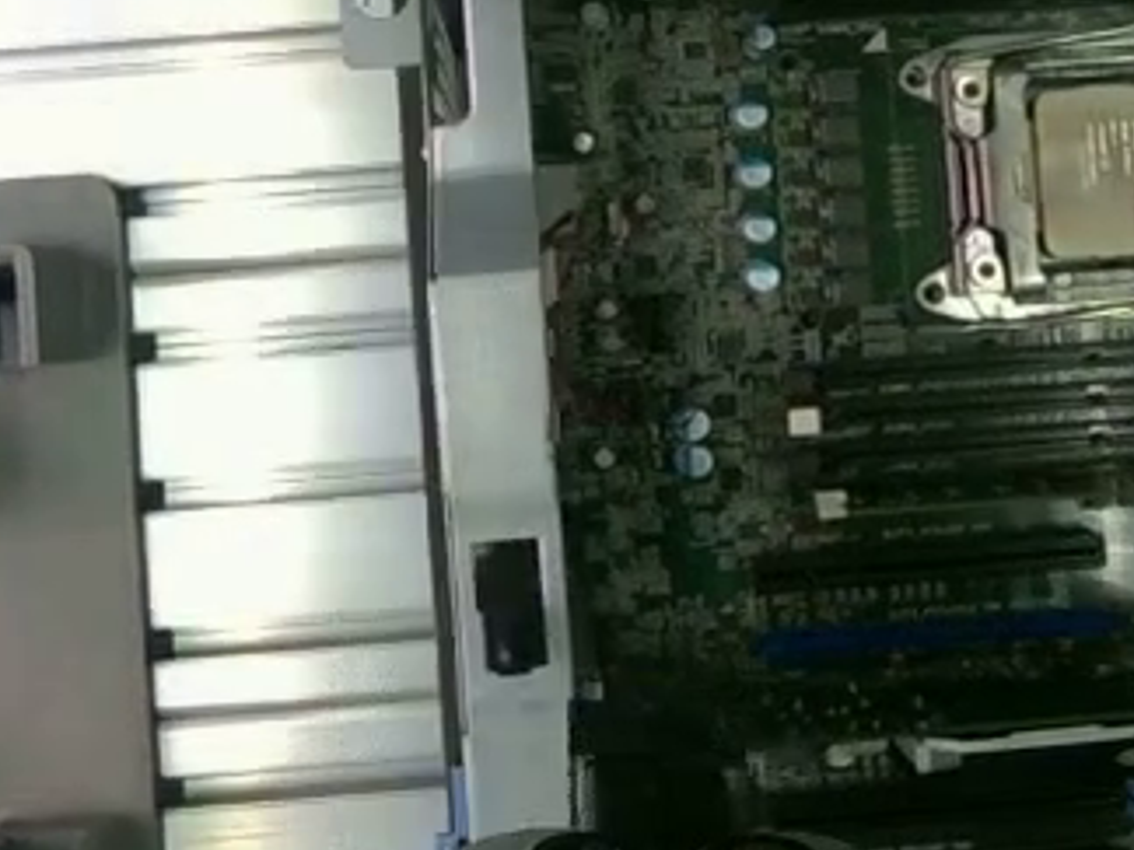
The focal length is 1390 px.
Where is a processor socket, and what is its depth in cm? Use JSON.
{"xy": [1107, 162], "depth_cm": 35.4}
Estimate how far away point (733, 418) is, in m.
0.356
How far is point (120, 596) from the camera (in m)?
0.364
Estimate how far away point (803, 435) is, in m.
0.353
